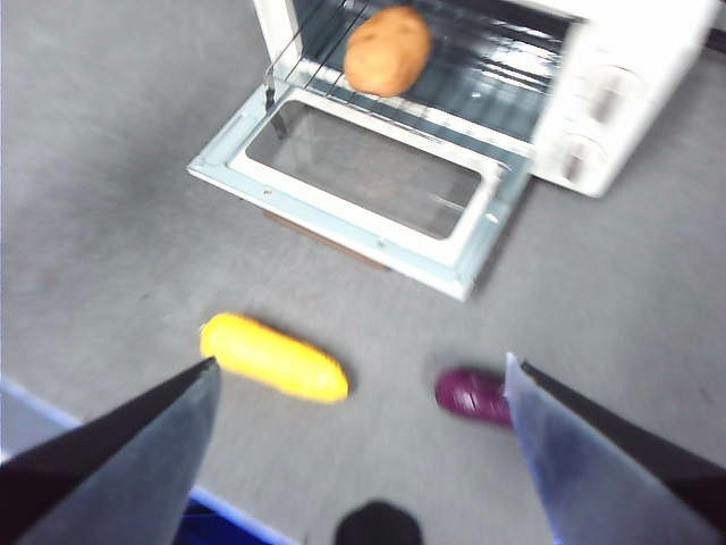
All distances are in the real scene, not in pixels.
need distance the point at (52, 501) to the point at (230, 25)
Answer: 65.9cm
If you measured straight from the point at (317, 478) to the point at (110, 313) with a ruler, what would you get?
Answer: 24.6cm
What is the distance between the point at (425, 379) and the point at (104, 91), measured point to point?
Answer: 48.3cm
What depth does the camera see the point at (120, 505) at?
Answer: 8.5cm
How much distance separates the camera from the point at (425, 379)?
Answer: 44.1cm
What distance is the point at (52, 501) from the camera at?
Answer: 6.9cm
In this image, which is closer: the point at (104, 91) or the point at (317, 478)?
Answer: the point at (317, 478)
